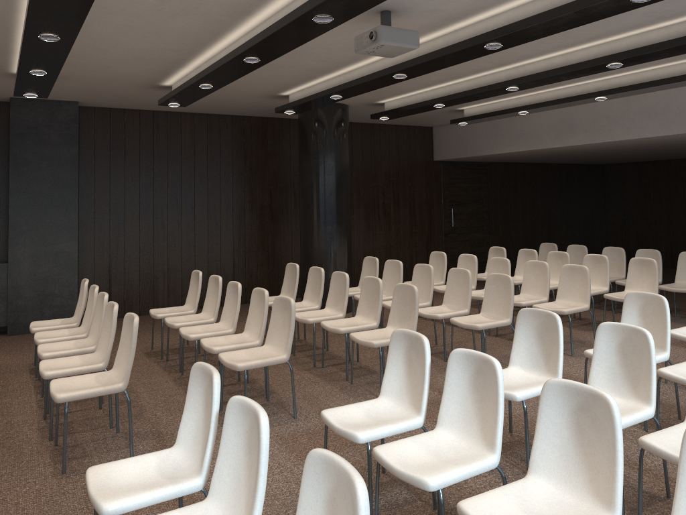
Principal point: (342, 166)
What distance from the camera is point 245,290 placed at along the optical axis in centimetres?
979

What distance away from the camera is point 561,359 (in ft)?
12.6

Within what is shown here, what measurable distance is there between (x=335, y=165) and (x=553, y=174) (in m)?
7.16

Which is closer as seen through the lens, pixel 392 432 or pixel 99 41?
pixel 392 432

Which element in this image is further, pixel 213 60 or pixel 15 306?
pixel 15 306

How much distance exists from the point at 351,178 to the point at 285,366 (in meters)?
5.35

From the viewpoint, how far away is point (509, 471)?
3.59 metres

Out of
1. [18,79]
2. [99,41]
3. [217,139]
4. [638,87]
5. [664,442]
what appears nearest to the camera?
[664,442]

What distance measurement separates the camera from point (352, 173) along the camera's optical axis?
11.0 metres

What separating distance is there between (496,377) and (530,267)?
4721 millimetres

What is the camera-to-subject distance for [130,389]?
17.5ft

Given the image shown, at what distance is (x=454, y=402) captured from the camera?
10.0 feet

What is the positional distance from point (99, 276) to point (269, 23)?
5680mm

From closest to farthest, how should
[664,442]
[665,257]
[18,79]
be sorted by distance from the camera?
[664,442], [18,79], [665,257]

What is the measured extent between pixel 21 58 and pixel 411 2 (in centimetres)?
327

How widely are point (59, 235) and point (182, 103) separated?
2.67 meters

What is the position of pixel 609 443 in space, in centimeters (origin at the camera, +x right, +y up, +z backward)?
(104, -107, -228)

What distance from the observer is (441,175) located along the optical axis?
476 inches

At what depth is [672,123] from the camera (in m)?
7.78

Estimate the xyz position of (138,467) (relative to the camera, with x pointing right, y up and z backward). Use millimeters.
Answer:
(-950, -1395, -2725)

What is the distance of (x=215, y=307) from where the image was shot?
20.6ft

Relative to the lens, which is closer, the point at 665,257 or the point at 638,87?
the point at 638,87

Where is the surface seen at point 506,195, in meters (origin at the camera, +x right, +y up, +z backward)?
(3.63, -0.64, -13.00)
